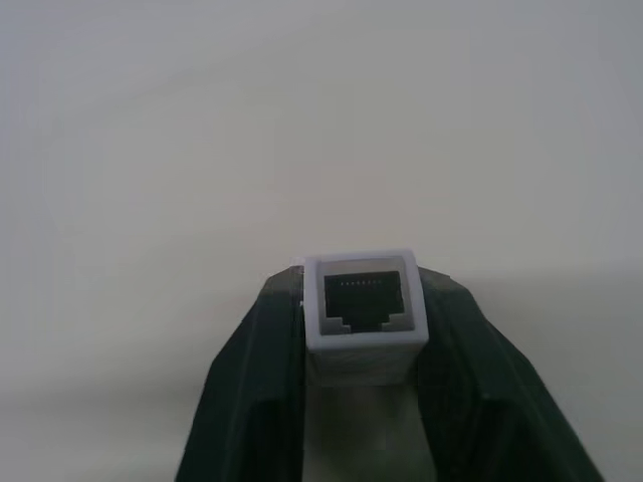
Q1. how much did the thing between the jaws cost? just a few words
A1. can't tell from the photo

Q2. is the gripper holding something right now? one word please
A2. yes

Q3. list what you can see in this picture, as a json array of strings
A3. ["white connector with a socket", "dark gripper fingers", "pale plain surface"]

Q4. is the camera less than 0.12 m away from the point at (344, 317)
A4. yes

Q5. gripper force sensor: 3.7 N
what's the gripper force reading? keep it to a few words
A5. it reads 3.7 N

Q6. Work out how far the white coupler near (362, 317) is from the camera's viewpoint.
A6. 0.072 m

